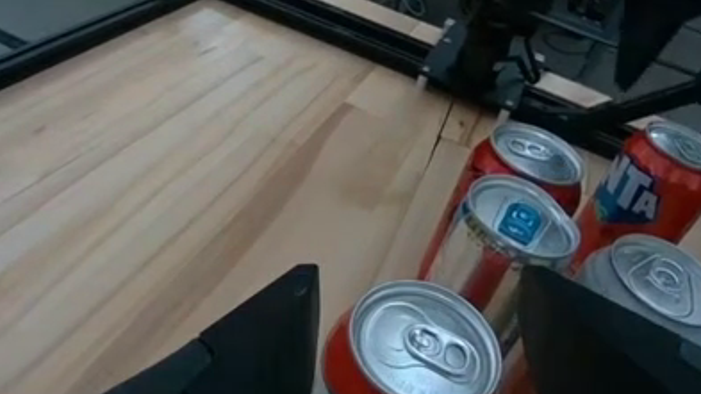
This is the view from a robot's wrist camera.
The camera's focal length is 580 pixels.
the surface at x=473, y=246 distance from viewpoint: 24.5cm
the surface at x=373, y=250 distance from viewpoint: 47.2cm
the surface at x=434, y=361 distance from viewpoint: 19.5cm
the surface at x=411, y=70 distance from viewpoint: 72.1cm
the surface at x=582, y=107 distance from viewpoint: 70.4cm
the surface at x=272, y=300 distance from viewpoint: 8.8cm
